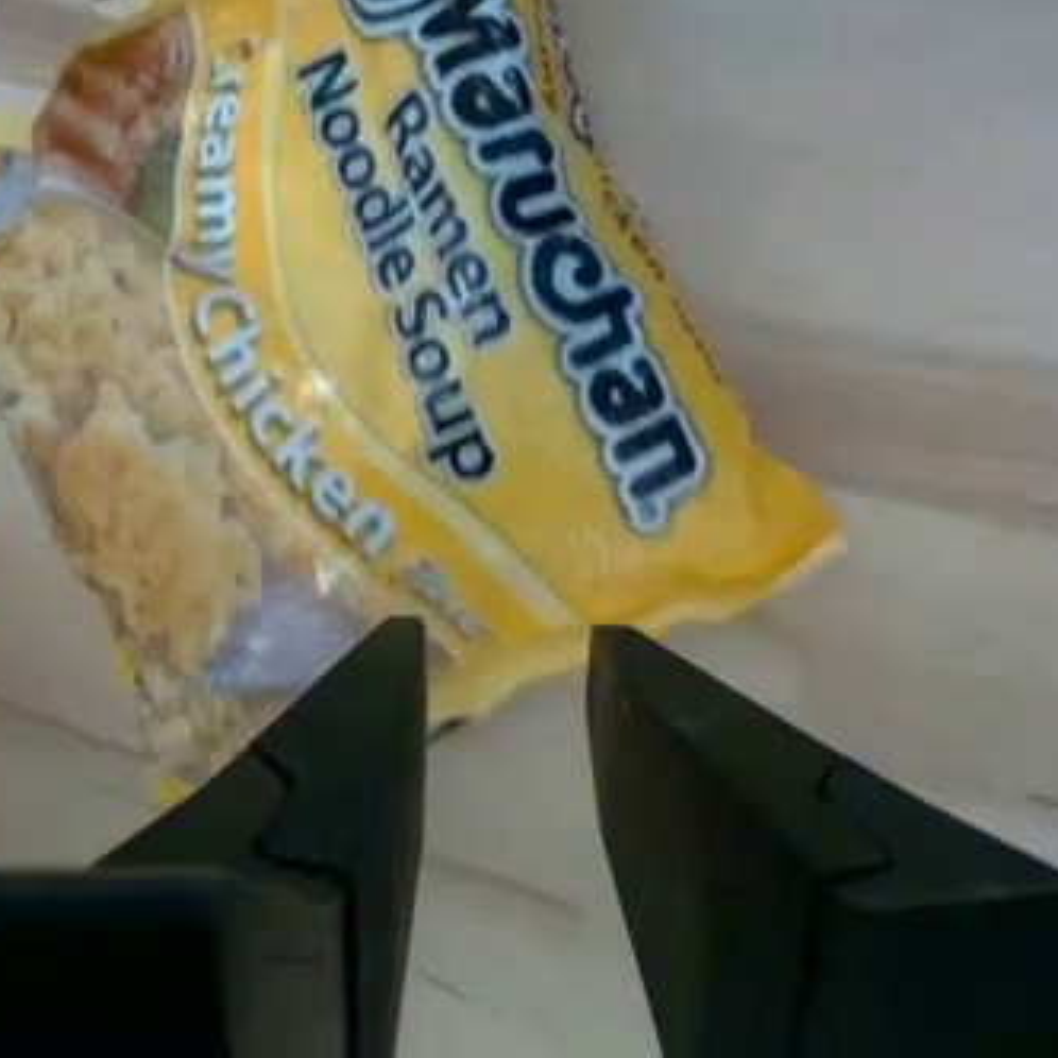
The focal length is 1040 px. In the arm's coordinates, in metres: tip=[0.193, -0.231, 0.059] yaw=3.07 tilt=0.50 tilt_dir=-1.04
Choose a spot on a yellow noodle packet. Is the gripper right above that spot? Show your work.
Yellow noodle packet: at (355, 377)
Where the gripper would land: (601, 617)
Gap right in the image ~ -0.029 m
Gap up in the image ~ 0.036 m
Image right, in the arm's axes = (cos(yaw), sin(yaw)) = (cos(3.07), sin(3.07)) = (-0.997, 0.072)
Image up, in the arm's axes = (-sin(yaw), cos(yaw)) = (-0.072, -0.997)
Move = gap right * image right + gap up * image up = -0.029 * (-0.997, 0.072) + 0.036 * (-0.072, -0.997) = (0.026, -0.038) m
New position = tip + move = (0.193, -0.231) + (0.026, -0.038) = (0.219, -0.269) m
Length of the move = sqrt(0.026**2 + (-0.038)**2) = 0.046 m
Lined up (within 0.02 m)? 0.046 >= 0.02, so no
